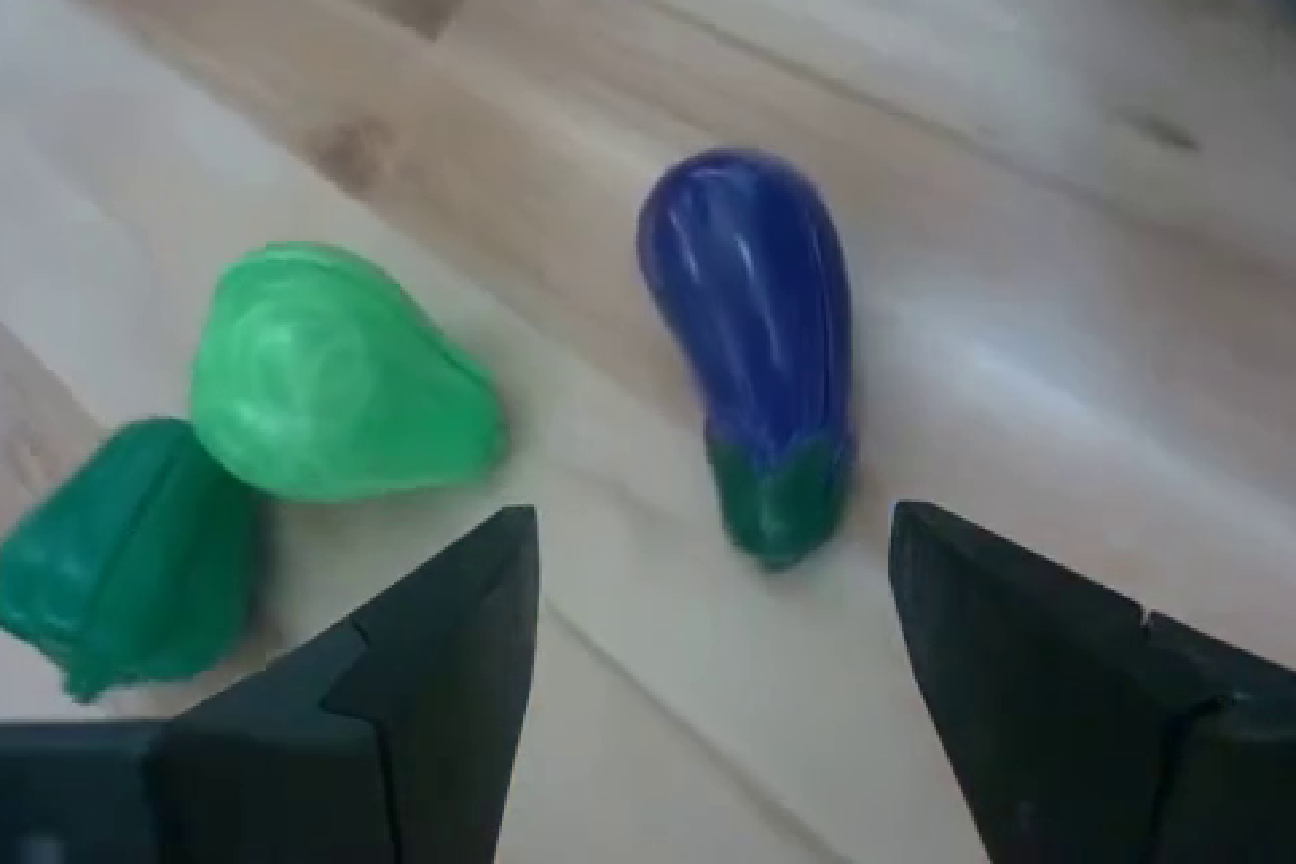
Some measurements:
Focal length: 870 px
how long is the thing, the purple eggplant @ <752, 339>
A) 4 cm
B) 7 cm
B

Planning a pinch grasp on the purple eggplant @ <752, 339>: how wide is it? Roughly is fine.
3 cm

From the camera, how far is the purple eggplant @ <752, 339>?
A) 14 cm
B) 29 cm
A

